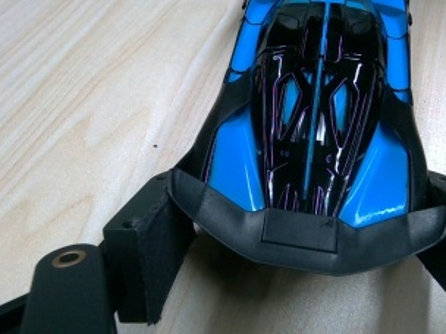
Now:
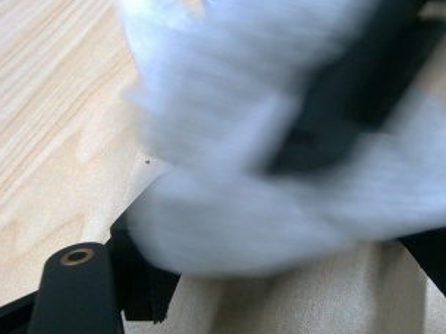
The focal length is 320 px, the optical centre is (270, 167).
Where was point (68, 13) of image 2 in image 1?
[77, 3]
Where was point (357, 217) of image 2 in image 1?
moved
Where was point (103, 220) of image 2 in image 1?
[112, 201]
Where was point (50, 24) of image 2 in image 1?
[60, 13]
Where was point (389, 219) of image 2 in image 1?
moved
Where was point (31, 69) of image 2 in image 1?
[41, 56]
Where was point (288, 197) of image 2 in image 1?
moved
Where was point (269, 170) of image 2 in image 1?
moved
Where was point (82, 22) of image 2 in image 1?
[92, 12]
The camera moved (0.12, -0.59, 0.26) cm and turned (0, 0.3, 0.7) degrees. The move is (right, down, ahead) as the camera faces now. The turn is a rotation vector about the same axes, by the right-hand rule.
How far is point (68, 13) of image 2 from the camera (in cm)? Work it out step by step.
Same point in image 1: (77, 3)
Lens distortion: small
Corrected for the turn = (77, 3) rotated by (0, -0.3, -0.7) degrees = (73, 5)
Disparity in y = 5 - 13 = -8 px, too small to triangulate
Depth by eye ≈ 16.6 cm
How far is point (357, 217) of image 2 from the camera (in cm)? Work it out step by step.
Same point in image 1: it moved, so can't triangulate
Depth by eye ≈ 6.0 cm
